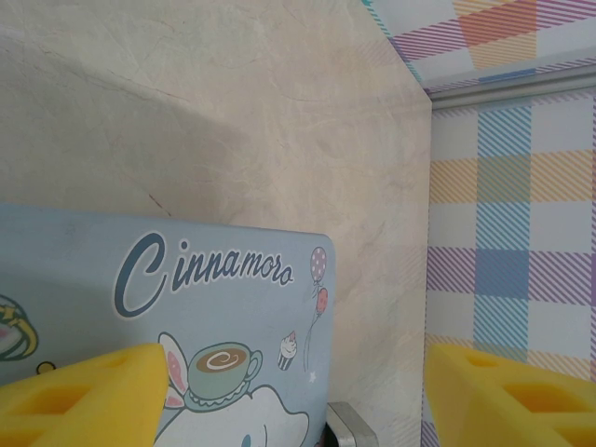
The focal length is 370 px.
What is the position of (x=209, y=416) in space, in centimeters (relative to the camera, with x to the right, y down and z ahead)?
(-2.8, 6.5, 12.2)

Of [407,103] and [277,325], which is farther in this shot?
[407,103]

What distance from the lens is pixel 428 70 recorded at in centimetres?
62.6

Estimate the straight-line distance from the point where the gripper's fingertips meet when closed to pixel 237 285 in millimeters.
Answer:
45

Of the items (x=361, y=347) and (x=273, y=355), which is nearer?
(x=273, y=355)

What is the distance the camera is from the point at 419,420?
26.00 inches

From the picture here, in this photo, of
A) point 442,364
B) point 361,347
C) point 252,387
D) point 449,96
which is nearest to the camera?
point 442,364

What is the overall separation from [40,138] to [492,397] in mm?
172

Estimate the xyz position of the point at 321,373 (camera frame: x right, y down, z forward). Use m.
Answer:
(0.015, 0.076, 0.185)

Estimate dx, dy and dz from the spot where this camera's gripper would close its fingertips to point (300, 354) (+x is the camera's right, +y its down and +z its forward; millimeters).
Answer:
(3, 24, 75)

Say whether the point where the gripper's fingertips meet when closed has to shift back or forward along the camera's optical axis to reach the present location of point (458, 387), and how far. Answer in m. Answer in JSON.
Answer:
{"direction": "back", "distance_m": 0.017}

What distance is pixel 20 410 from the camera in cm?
6.4

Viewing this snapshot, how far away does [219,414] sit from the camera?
0.126 m

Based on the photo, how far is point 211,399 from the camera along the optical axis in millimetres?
123

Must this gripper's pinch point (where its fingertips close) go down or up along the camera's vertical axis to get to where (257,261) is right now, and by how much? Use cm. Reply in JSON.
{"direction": "up", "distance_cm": 2.1}

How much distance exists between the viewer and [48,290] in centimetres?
8.3

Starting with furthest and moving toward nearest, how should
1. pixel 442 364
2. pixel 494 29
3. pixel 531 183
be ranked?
pixel 531 183, pixel 494 29, pixel 442 364

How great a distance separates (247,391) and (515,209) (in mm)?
688

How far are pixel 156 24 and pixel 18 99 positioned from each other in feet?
0.272

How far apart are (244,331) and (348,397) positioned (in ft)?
1.025

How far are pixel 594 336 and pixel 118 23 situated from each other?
773 millimetres

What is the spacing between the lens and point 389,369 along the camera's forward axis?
1.685 feet

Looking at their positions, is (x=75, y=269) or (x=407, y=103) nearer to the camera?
(x=75, y=269)

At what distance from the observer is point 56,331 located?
0.278 feet

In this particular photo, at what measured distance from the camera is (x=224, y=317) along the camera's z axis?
0.126 metres

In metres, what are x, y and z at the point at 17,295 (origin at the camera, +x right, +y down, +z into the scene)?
(-0.061, 0.016, 0.080)

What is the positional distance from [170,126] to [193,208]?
4.7 centimetres
